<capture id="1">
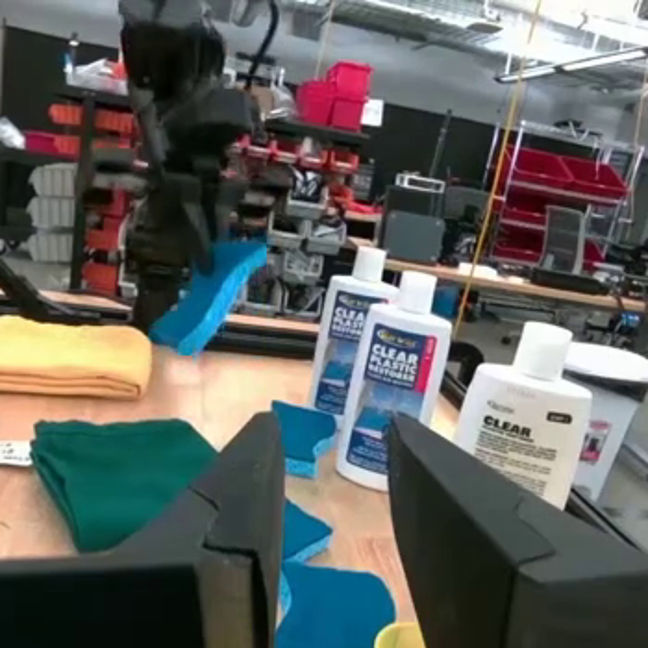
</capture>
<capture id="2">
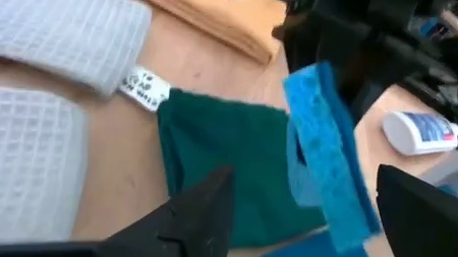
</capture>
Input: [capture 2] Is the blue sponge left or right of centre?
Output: right
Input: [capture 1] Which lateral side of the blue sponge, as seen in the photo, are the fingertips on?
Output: right
